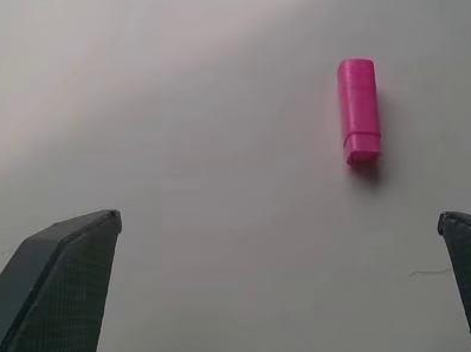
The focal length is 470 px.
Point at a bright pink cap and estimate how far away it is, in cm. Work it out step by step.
Pixel: (357, 88)
Edges: (341, 113), (377, 110)
Apparent span = √((377 − 341)² + (113 − 110)²) = 36 px
Actual span ≈ 1.0 cm
Distance = focal length × actual span ÷ apparent span = 470 × 1.0 ÷ 36 = 13.1 cm
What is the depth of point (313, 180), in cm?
13.8
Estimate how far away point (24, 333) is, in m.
0.060
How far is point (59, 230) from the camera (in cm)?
8.0
